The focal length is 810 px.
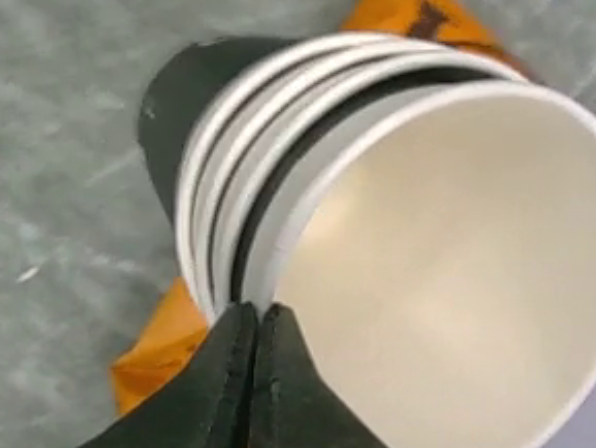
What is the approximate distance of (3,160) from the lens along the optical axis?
1.110 feet

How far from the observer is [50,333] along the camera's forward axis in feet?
1.219

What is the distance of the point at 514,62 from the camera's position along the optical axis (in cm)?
39.4

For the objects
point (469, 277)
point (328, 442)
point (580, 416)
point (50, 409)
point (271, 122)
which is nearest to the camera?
point (328, 442)

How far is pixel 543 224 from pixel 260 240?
73 millimetres

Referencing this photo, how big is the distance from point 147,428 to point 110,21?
0.277m

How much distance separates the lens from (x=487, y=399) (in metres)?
0.192

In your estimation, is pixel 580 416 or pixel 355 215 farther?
pixel 580 416

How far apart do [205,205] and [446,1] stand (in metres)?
0.221

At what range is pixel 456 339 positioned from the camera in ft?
0.651

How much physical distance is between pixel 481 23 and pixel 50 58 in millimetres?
208

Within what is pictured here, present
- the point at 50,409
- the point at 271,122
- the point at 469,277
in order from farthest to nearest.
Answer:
the point at 50,409, the point at 469,277, the point at 271,122

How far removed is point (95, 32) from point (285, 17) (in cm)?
8.4

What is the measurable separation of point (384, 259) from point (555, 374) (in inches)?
1.91

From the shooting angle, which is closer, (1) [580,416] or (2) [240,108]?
(2) [240,108]

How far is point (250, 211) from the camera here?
0.161 metres

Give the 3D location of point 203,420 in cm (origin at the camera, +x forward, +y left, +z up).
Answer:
(9.1, 1.1, -2.2)

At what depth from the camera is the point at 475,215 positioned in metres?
0.195

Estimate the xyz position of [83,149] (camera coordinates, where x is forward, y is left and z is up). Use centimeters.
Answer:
(34.9, 9.3, 3.2)

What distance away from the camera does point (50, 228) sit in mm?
355

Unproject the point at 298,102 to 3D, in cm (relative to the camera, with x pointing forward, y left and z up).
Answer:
(17.2, 0.0, 2.6)

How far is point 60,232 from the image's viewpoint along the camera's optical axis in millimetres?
358
